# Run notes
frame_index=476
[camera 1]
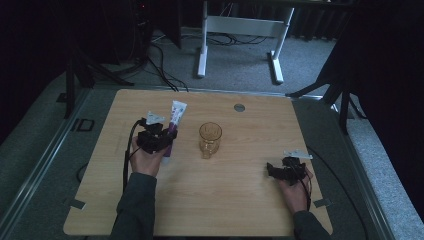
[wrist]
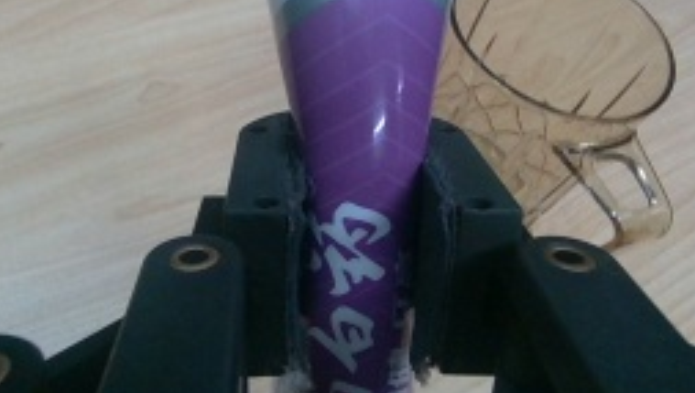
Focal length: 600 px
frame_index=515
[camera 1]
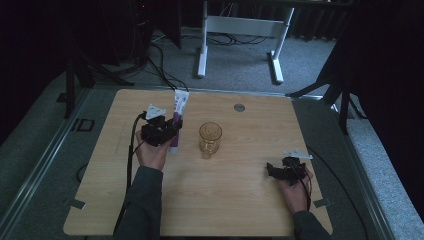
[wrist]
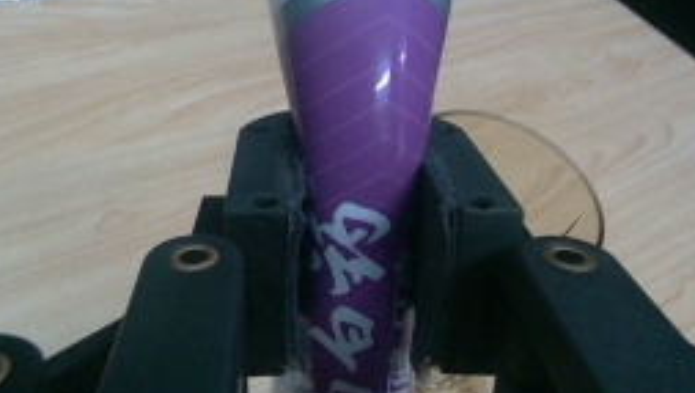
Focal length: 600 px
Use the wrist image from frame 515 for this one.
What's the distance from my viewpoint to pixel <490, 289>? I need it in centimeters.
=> Approx. 8.3 centimetres.
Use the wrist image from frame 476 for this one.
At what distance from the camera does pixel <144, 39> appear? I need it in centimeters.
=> Approx. 29.5 centimetres.
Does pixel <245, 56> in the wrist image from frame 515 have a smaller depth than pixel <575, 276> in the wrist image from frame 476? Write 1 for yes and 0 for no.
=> 0
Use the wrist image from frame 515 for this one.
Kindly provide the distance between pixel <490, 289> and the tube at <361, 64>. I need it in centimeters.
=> Approx. 3.5 centimetres.
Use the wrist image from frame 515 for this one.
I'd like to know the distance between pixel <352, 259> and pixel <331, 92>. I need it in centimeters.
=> Approx. 2.5 centimetres.
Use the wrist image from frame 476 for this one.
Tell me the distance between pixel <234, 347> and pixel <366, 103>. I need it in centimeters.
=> Approx. 3.9 centimetres.
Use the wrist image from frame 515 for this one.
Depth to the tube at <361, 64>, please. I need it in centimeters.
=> Approx. 8.2 centimetres.
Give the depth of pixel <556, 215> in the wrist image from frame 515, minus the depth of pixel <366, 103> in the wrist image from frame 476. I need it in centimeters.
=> 16.1 centimetres.
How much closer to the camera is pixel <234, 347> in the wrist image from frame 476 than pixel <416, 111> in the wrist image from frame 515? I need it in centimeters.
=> 2.7 centimetres.
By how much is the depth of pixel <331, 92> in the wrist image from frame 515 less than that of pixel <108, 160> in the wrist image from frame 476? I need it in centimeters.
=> 17.4 centimetres.
